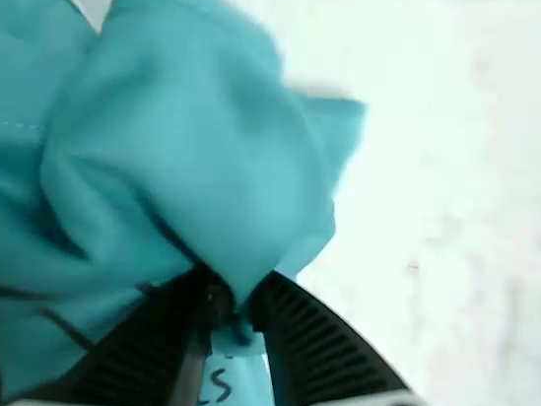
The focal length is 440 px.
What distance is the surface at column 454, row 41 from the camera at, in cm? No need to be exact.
17 centimeters
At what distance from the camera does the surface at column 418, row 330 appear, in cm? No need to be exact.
20 centimeters
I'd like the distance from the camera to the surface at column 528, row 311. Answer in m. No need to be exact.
0.19 meters
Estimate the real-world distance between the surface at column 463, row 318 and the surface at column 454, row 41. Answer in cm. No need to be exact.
11 centimeters
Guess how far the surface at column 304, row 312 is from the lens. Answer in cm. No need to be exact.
11 centimeters
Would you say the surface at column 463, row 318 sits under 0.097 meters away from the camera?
no
